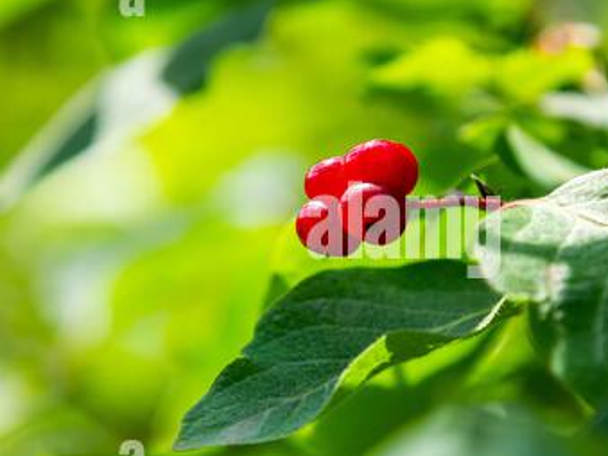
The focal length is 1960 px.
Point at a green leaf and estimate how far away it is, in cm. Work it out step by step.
Location: (334, 347)
Edges: (176, 444), (467, 275)
Apparent size = √((467 - 176)² + (444 - 275)²) = 337 px
Actual size ≈ 3.5 cm
Depth = focal length · actual size / apparent size = 1960 · 3.5 / 337 = 20.4 cm
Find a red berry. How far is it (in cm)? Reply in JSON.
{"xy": [382, 166], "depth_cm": 21.9}
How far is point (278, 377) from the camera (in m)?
0.200
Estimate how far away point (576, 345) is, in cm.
18.6
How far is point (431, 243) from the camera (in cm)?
22.8
